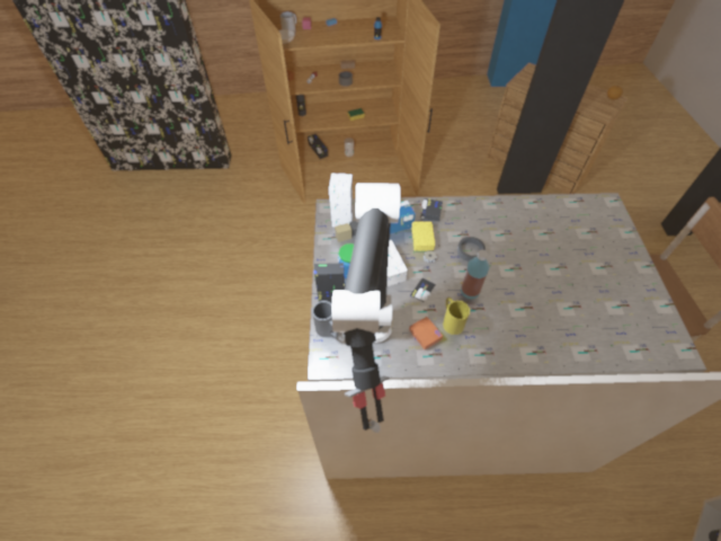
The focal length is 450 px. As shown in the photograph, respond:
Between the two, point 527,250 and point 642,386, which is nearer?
point 642,386

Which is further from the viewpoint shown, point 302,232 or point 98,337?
point 302,232

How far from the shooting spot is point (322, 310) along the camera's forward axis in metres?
1.413

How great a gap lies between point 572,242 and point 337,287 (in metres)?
0.887

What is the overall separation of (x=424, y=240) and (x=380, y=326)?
38.6cm

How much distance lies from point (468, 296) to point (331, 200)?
1.873 ft

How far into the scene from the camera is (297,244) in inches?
112.77

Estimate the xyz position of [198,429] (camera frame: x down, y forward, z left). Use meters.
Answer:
(0.768, 2.187, 0.779)

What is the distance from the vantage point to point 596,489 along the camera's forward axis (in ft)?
6.630

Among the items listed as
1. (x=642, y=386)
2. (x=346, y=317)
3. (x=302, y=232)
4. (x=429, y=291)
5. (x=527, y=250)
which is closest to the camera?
(x=346, y=317)

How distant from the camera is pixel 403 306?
1491mm

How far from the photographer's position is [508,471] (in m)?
2.022

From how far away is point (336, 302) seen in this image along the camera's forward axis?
964 mm

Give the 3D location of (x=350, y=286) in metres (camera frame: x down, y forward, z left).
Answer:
(0.036, 0.992, 0.021)

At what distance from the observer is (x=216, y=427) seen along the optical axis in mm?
2193

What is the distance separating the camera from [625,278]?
154.8cm

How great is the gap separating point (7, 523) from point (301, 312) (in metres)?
1.586

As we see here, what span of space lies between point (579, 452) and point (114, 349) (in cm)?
229.8

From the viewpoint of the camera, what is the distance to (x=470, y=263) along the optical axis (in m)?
1.406

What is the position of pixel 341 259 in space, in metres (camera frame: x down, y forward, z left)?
(-0.035, 1.480, 0.061)

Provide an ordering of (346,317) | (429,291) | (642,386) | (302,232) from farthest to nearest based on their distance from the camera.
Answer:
(302,232)
(429,291)
(642,386)
(346,317)

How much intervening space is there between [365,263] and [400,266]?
20.50 inches

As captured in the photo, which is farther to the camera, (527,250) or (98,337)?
(98,337)
